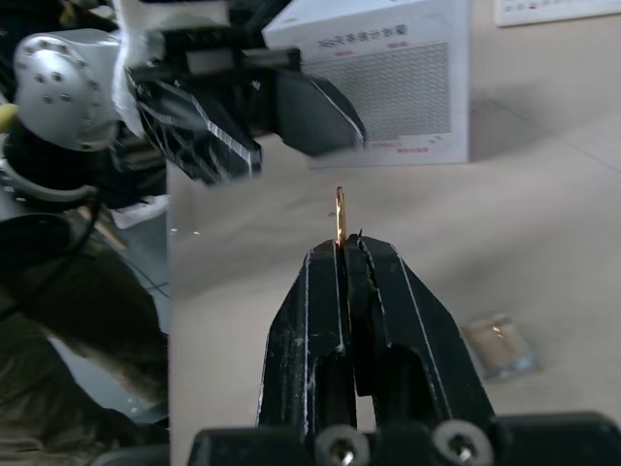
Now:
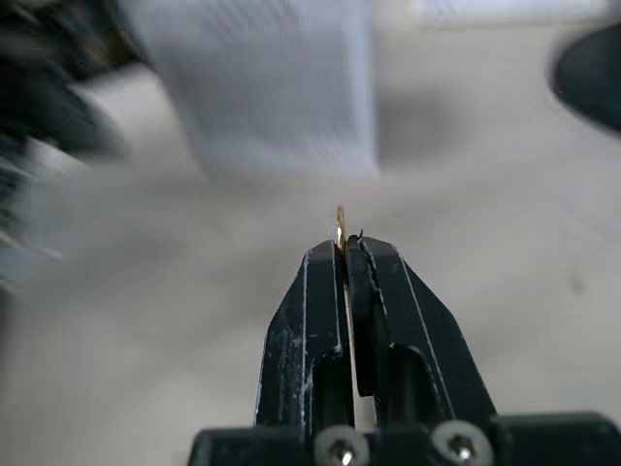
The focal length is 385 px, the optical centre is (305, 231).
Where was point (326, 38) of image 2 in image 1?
[430, 51]
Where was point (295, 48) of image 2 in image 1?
[402, 60]
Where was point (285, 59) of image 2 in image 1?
[392, 70]
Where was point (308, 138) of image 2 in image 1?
[407, 136]
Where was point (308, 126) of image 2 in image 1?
[408, 126]
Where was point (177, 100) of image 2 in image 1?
hidden
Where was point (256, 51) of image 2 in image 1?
[367, 65]
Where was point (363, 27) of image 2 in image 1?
[464, 41]
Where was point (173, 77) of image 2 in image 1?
hidden
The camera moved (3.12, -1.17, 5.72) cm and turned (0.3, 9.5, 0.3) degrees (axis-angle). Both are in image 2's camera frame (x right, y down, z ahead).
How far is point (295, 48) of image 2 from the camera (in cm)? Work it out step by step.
In image 1: (402, 60)
Lens distortion: small
With the camera's turn undone = (402, 60) rotated by (-0.3, -9.5, -0.3) degrees = (335, 67)
Disparity in x = 335 - 295 = 40 px
Pixels from centre = 335 - 305 = 30 px
Depth = (focal length * move right - pixels from centre * move ahead) / disparity = (385 * 3.12 - 30 * 5.72) / 40 = (1201.2 - 171.6) / 40 = 1029.6 / 40 = 25.7 cm
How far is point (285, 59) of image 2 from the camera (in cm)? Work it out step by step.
In image 1: (392, 70)
Lens distortion: small
With the camera's turn undone = (392, 70) rotated by (-0.3, -9.5, -0.3) degrees = (326, 76)
Disparity in x = 326 - 285 = 41 px
Pixels from centre = 326 - 305 = 21 px
Depth = (focal length * move right - pixels from centre * move ahead) / disparity = (385 * 3.12 - 21 * 5.72) / 41 = (1201.2 - 120.12) / 41 = 1081.08 / 41 = 26.4 cm
